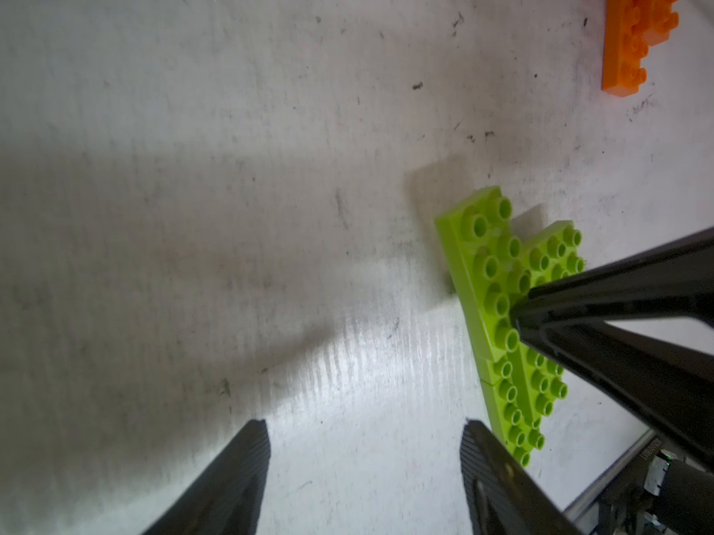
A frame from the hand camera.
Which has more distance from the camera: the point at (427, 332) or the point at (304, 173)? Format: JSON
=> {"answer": "point at (427, 332)"}
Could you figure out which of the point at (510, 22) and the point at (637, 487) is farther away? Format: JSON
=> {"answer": "point at (637, 487)"}
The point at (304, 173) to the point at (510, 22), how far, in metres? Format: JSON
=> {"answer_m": 0.141}
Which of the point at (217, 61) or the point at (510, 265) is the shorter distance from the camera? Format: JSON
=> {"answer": "point at (217, 61)"}
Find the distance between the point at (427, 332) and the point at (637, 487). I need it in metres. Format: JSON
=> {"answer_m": 0.328}
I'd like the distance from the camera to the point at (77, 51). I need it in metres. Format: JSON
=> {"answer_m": 0.083}
